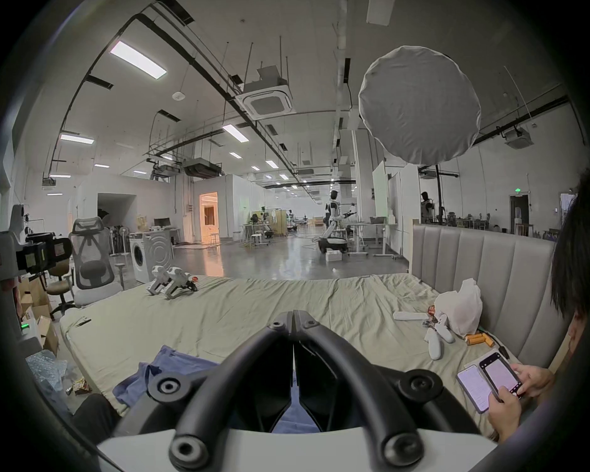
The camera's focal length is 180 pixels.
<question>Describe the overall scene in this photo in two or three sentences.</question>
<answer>A bed with a pale green sheet stands in a large indoor workspace with a shiny floor, ceiling lights and equipment in the background. Black gripper parts are in the foreground, with some blue cloth and a few small items lying on the bed. At the right edge, a person with dark hair is holding a phone.</answer>
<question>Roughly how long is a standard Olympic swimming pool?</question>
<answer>An Olympic swimming pool is 50 metres long.</answer>
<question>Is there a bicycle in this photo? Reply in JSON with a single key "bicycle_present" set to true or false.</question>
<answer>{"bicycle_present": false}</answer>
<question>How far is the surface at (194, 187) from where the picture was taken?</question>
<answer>~24.5ft.</answer>
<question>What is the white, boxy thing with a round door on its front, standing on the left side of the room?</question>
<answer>It looks like a front-loading washing machine.</answer>
